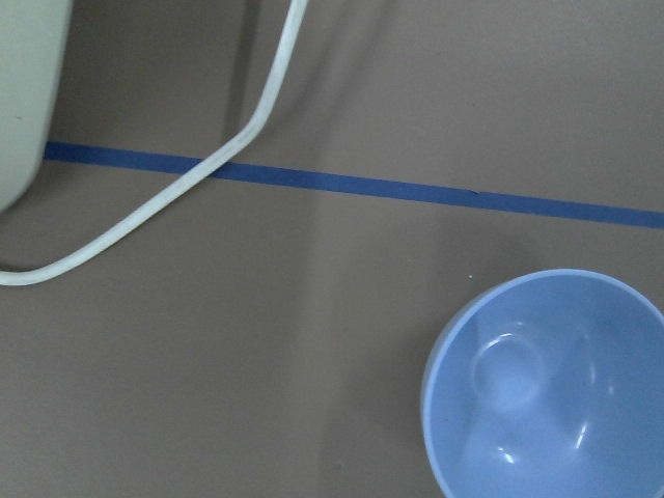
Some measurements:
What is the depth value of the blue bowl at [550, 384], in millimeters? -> 271 mm
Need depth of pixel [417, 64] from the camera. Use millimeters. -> 277 mm
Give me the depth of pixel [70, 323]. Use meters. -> 0.26 m
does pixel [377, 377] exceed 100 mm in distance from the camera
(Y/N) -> Y
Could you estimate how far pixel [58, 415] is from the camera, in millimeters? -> 259 mm
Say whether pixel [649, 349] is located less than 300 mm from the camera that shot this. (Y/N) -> Y
